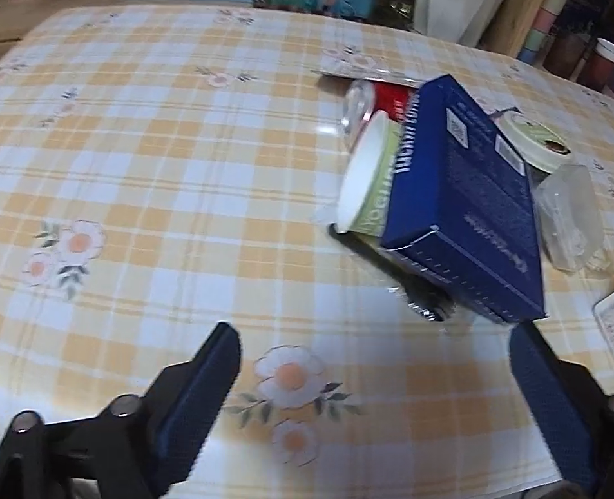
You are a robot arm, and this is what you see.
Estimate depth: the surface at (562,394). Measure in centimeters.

7.0 cm or so.

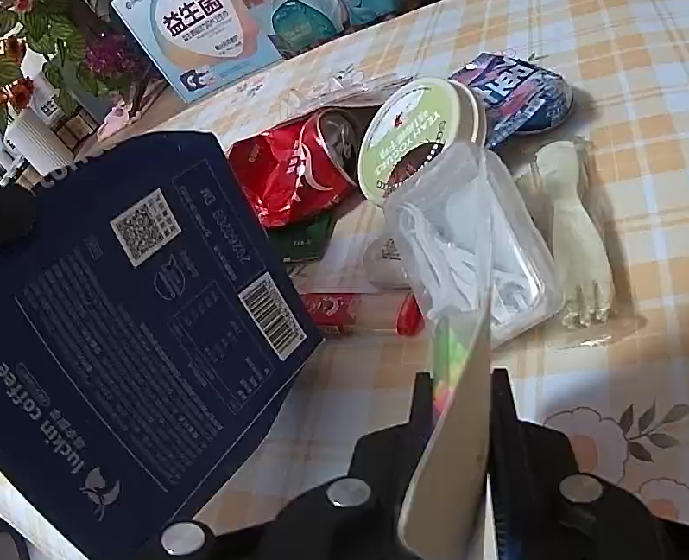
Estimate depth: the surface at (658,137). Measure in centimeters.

23.9 cm or so.

